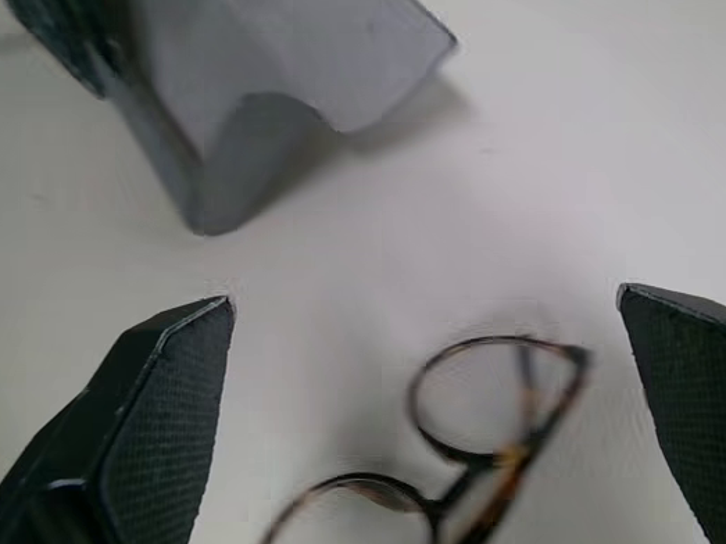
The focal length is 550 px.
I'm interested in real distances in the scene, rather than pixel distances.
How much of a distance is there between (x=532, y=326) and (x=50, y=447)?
0.164m

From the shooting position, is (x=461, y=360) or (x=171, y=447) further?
(x=461, y=360)

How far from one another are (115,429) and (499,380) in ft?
0.467

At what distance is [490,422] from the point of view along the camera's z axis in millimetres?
173

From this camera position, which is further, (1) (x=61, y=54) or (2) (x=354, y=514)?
(1) (x=61, y=54)

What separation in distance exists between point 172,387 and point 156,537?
1.8 centimetres

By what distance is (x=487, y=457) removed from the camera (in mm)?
166

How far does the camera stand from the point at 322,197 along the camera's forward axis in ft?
0.707

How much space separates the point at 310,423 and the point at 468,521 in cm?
5.4

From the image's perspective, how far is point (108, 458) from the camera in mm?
59

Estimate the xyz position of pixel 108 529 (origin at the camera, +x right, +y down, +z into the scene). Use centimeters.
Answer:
(-2.7, 2.8, 5.9)

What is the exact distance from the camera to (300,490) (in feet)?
0.515

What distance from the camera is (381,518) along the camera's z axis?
0.155 metres

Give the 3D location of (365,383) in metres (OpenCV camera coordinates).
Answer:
(0.001, 0.036, 0.177)

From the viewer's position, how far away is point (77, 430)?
2.40 inches

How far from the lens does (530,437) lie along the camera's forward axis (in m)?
0.170

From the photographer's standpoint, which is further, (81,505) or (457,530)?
(457,530)

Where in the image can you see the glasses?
(453,487)
